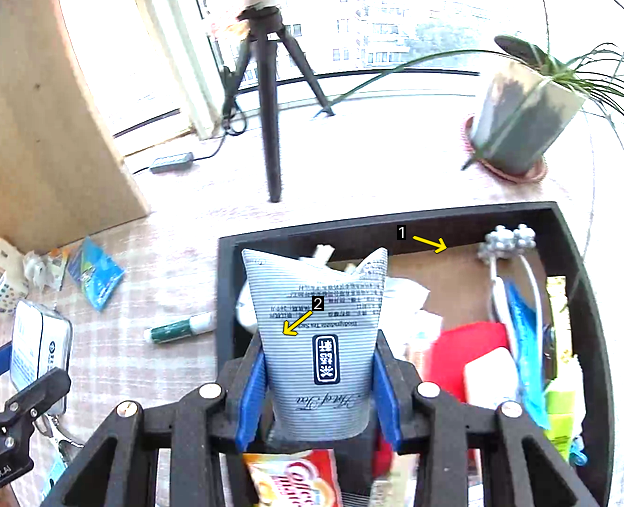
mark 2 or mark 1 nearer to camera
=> mark 2
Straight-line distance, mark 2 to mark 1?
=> 189 mm
